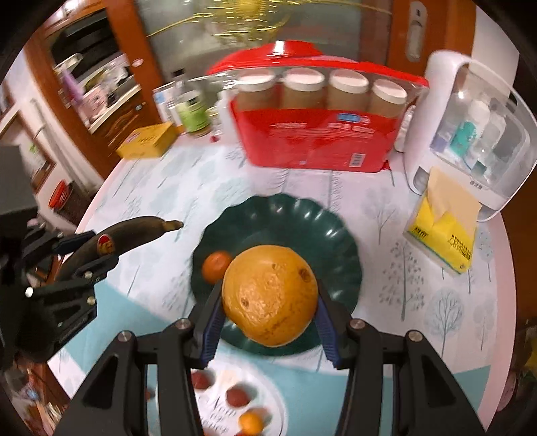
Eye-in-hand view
Question: Say the depth of the green plate at 339,235.
Answer: Approximately 28.8 cm.

Question: With the gripper opened to 13 cm, will the large orange at 270,295 fit between the fingers? (Y/N)
Answer: Y.

Question: The large orange at 270,295 and the green plate at 339,235: distance?
Answer: Straight line: 22.3 cm.

